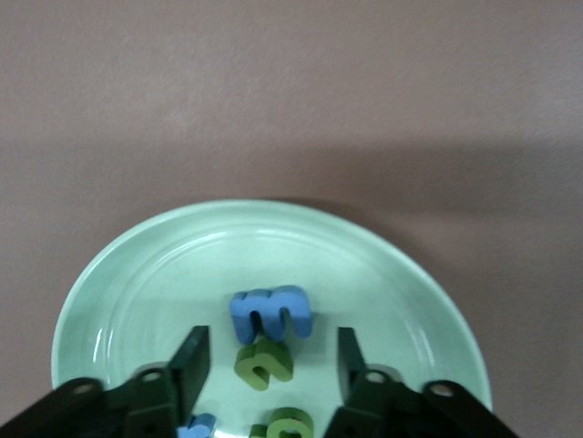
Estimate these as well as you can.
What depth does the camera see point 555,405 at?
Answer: roughly 16.9 centimeters
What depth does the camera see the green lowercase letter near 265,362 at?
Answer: roughly 16.3 centimeters
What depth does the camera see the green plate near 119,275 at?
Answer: roughly 16.6 centimeters
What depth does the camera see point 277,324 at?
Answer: roughly 16.5 centimeters
